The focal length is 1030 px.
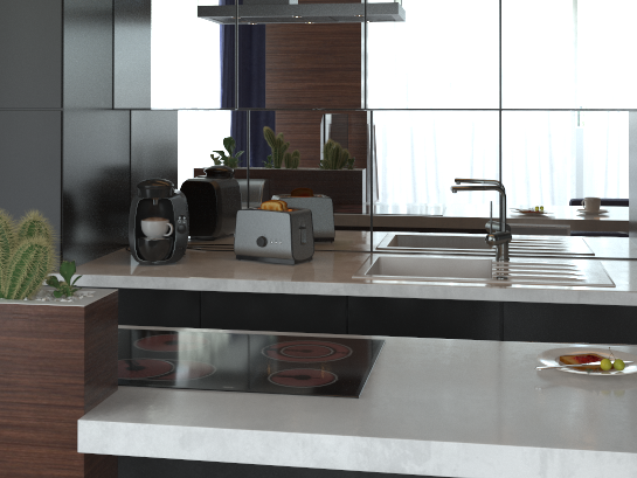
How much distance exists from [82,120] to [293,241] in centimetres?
88

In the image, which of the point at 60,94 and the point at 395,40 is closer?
the point at 60,94

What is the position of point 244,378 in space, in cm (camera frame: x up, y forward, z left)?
(-29, 225, 16)

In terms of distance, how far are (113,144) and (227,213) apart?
53cm

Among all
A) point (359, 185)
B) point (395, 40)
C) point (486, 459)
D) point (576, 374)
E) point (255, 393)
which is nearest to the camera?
point (486, 459)

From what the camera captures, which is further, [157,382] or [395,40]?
[395,40]

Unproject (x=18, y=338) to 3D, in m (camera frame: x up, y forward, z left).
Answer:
(-0.19, 2.00, 0.57)

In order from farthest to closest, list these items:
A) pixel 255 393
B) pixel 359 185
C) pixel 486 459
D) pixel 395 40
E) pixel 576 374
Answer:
pixel 359 185 → pixel 395 40 → pixel 576 374 → pixel 255 393 → pixel 486 459

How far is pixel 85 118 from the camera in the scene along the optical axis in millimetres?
3739

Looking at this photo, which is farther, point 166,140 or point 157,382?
point 166,140

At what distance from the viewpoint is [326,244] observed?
4121 mm

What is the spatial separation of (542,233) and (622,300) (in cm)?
75

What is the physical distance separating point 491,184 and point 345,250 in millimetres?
628

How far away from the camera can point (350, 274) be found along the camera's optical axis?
359 centimetres

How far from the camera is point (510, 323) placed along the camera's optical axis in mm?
3365

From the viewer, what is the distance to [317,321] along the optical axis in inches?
137

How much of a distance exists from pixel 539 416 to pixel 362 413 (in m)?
0.33

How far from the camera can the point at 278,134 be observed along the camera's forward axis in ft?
13.4

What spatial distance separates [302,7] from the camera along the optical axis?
382cm

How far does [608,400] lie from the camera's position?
6.92 feet

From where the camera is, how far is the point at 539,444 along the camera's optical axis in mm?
1844

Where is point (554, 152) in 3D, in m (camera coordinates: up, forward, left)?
(0.33, 3.93, -0.90)

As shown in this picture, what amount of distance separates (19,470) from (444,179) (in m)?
2.34
